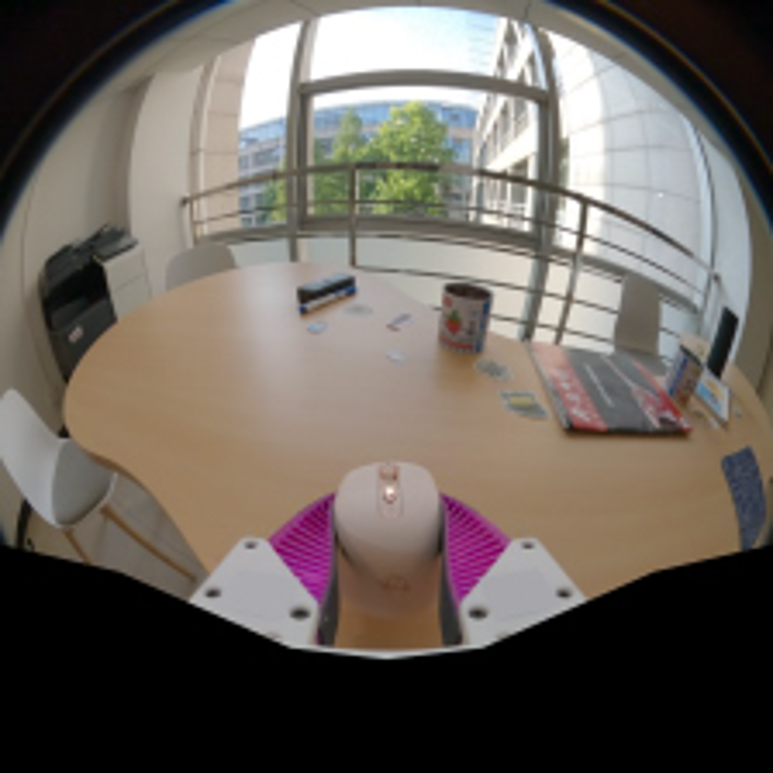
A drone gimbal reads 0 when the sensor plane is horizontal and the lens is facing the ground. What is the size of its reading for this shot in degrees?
53

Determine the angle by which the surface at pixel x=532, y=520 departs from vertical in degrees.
90

